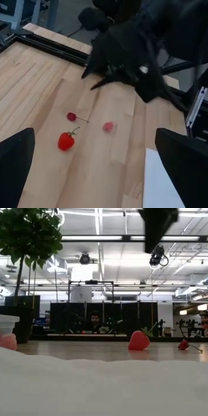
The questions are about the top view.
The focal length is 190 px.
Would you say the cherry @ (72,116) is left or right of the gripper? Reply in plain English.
Looks like left.
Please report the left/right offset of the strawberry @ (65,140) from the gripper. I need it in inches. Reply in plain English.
About 1.8 inches to the left, I think.
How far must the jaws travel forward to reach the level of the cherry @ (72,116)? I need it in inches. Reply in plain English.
The cherry @ (72,116): 16.4 inches.
